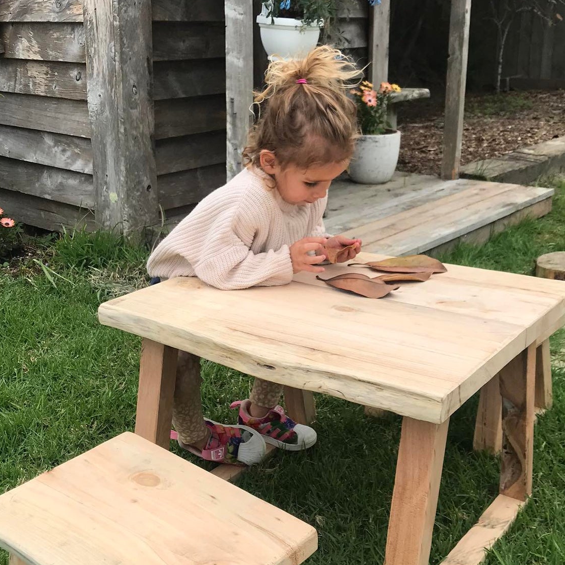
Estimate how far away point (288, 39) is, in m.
4.094
